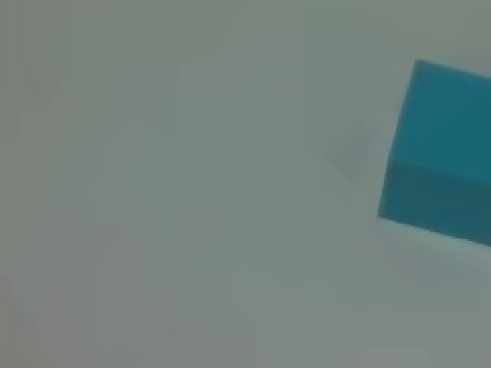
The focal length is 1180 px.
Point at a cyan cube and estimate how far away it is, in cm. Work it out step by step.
Position in the image: (458, 152)
Opposite edges: (438, 232), (478, 74)
Span in the image = sqrt((478 - 438)^2 + (232 - 74)^2) = 163 px
Actual span: about 5.5 cm
Depth = focal length * actual span / span in the image = 1180 * 5.5 / 163 = 39.8 cm
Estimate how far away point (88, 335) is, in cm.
37.1
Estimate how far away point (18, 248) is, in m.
0.389
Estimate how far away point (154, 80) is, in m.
0.433
